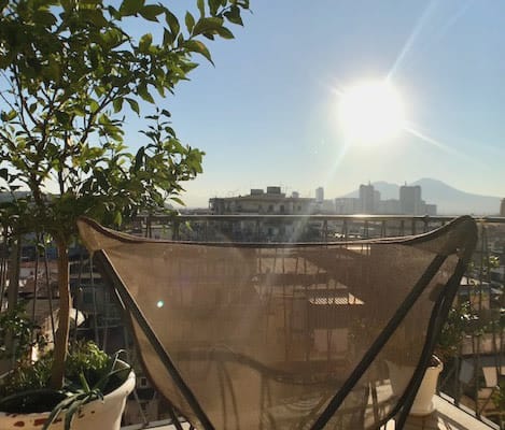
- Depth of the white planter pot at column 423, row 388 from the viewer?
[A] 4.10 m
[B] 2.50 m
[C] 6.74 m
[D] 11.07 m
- B
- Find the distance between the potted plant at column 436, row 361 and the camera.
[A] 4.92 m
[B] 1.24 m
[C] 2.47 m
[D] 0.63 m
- C
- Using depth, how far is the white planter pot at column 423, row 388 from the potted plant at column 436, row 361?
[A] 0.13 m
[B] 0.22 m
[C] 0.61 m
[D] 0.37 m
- A
